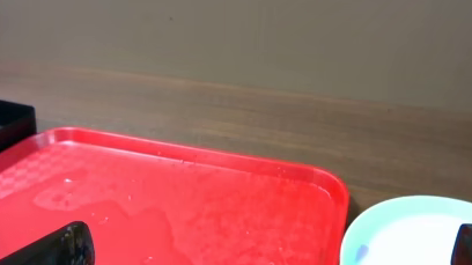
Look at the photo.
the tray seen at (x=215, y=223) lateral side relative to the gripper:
left
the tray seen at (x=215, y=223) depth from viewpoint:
35cm
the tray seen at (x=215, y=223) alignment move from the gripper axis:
left by 6cm / down by 18cm
